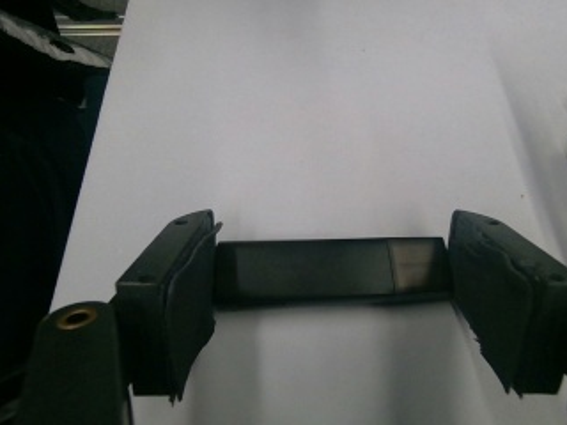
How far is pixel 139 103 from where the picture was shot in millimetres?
136

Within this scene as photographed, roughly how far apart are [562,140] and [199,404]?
0.448 feet

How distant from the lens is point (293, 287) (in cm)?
8.8

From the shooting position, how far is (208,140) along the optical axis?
12.8 centimetres

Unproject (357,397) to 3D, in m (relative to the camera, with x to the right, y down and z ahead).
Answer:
(0.018, 0.045, 0.093)

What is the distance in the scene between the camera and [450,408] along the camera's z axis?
0.298ft

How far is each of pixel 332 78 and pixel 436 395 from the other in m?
0.11

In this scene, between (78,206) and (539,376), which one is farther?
(78,206)

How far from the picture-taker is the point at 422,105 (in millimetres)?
131

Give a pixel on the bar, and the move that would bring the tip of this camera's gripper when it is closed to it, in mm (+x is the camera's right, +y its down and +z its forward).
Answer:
(328, 268), offset (-3, 6, -23)

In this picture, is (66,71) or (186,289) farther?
(66,71)

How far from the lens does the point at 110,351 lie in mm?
52

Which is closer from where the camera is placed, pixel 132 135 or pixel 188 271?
pixel 188 271

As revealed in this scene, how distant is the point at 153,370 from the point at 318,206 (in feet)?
0.22

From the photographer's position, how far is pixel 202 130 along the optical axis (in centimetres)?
13.0

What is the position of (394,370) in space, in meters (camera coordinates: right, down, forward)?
(0.028, 0.040, 0.095)

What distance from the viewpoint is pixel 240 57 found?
0.474ft

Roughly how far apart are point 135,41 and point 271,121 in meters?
0.07
